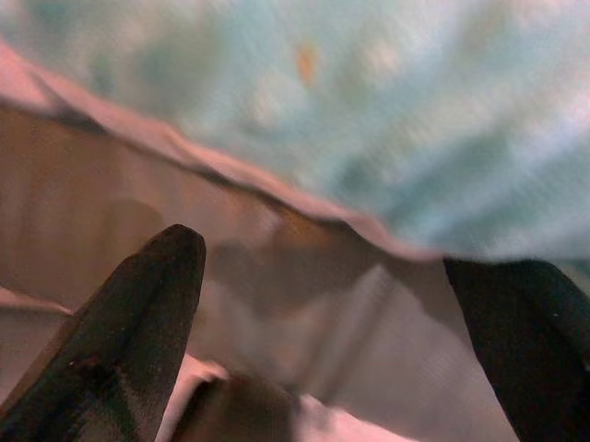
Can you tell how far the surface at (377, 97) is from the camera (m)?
0.062 meters.
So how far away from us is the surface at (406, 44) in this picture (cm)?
Estimated at 5.8 centimeters.
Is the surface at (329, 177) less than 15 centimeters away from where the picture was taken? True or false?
true
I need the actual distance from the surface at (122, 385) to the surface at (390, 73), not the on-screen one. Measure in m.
I'd say 0.066 meters.
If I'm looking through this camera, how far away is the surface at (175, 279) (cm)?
About 8.0 centimeters.
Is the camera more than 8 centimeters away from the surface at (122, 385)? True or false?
false
